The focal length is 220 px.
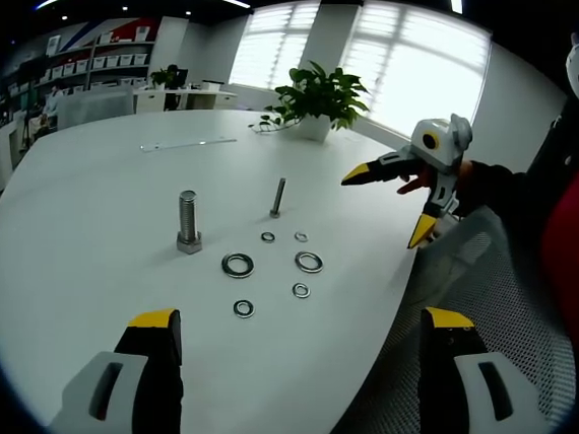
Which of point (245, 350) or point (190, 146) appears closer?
point (245, 350)

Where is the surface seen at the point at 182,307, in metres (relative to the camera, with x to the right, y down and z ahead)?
(-0.099, 0.083, 0.167)

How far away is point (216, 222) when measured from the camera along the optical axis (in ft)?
0.93

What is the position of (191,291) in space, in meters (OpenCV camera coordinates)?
(-0.096, 0.072, 0.185)

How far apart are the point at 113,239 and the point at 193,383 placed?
19.3cm

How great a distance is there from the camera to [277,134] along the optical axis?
0.85 meters

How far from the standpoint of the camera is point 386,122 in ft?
7.31

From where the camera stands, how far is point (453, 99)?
5.176ft

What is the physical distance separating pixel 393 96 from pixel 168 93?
3.07 m

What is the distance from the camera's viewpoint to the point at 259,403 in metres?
0.12

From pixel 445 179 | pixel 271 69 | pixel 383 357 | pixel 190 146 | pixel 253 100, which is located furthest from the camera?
pixel 253 100

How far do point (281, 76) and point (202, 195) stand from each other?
137.36 inches

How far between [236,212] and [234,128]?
1.926ft

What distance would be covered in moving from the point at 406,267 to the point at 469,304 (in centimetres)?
15.0

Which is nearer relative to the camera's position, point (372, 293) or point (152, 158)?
point (372, 293)

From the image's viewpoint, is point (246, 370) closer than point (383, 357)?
Yes

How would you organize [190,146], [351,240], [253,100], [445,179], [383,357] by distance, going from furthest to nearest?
[253,100] → [190,146] → [351,240] → [445,179] → [383,357]

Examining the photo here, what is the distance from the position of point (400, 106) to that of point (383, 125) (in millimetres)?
328

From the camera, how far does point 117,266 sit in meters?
0.17

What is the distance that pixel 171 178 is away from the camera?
0.35 m

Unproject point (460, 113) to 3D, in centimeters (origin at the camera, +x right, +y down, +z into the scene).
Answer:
(184.8, -114.8, 157.8)

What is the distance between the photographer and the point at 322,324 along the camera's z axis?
193mm

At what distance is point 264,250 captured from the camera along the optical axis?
262 millimetres
